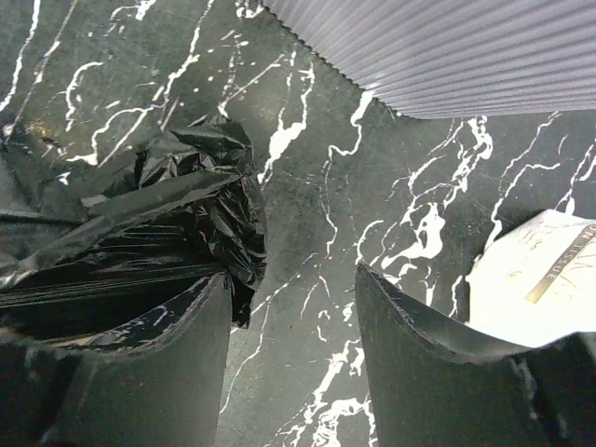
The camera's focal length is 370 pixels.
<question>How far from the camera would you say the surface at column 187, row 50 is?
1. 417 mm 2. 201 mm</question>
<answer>2. 201 mm</answer>
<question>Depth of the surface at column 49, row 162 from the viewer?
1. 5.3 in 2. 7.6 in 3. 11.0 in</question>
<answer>2. 7.6 in</answer>
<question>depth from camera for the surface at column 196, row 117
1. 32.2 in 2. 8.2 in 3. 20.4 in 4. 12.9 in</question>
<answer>2. 8.2 in</answer>
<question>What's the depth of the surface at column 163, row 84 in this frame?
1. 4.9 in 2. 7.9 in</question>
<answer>2. 7.9 in</answer>
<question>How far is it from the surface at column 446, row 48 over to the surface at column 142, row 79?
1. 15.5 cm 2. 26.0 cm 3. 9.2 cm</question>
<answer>1. 15.5 cm</answer>
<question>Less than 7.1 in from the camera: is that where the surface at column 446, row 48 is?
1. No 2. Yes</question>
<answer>2. Yes</answer>
